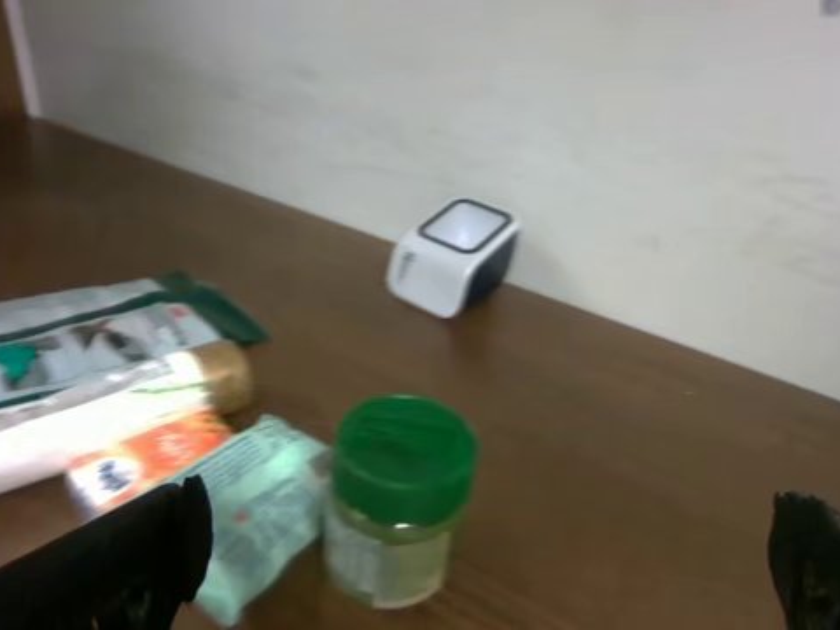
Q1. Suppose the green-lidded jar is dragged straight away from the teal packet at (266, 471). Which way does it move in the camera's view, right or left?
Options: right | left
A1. right

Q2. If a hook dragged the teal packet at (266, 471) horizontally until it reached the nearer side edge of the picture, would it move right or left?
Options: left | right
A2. left

